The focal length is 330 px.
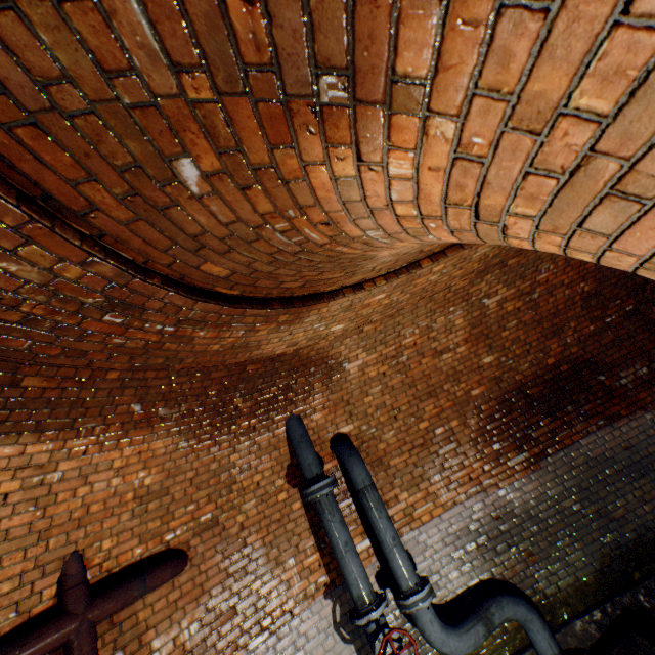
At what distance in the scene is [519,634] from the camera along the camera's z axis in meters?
4.10

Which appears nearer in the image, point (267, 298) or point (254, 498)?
point (267, 298)

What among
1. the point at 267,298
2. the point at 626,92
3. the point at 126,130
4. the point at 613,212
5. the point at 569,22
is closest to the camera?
the point at 569,22

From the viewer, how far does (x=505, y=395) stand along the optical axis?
496cm

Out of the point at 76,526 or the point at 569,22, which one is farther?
the point at 76,526

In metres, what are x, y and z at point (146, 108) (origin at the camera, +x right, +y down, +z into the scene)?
(-0.52, -0.63, 0.94)

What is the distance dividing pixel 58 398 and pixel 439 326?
4067 millimetres

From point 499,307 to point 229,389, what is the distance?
12.4ft

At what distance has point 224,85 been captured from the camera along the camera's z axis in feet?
2.84

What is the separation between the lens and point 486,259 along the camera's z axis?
353 cm

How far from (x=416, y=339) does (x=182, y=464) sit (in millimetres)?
3174

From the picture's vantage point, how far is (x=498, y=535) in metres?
4.48

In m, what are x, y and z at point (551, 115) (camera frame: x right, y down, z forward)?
(0.48, -0.45, 0.70)

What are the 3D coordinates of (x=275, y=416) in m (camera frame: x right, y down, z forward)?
(-0.64, 1.09, 4.04)

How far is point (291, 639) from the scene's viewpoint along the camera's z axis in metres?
3.70

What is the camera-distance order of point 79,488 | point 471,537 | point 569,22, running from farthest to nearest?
1. point 471,537
2. point 79,488
3. point 569,22

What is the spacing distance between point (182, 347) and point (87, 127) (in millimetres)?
1573

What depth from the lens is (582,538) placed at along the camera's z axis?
4.40 meters

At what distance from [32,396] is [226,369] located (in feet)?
4.74

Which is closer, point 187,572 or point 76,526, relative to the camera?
point 76,526

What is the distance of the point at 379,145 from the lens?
941mm

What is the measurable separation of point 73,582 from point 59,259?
2.82m

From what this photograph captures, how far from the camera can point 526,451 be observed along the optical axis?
188 inches
